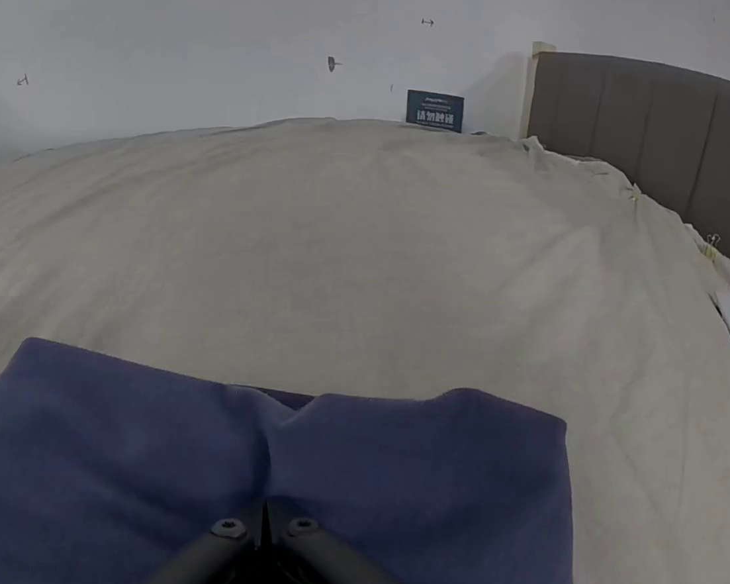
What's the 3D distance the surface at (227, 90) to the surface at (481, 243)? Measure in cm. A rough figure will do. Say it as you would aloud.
ninety-four centimetres
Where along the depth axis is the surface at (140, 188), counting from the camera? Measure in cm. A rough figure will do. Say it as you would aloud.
thirty-nine centimetres
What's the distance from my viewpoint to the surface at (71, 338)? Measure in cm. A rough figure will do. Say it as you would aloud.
eighteen centimetres
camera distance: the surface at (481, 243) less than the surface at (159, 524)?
no
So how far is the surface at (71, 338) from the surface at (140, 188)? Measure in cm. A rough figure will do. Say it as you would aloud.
twenty-eight centimetres
